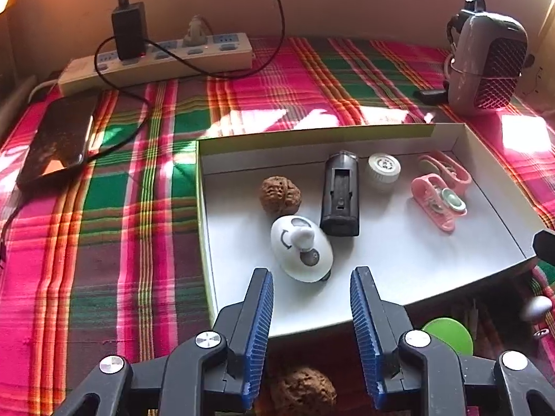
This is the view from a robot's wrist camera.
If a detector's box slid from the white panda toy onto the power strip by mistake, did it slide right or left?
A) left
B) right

A)

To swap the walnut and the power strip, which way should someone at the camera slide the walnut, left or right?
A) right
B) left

B)

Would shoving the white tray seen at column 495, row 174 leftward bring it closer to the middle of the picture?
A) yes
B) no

A)

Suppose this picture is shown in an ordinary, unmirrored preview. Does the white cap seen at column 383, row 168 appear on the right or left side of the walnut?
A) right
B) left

A)

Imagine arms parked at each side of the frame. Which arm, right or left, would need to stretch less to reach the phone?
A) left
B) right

A)

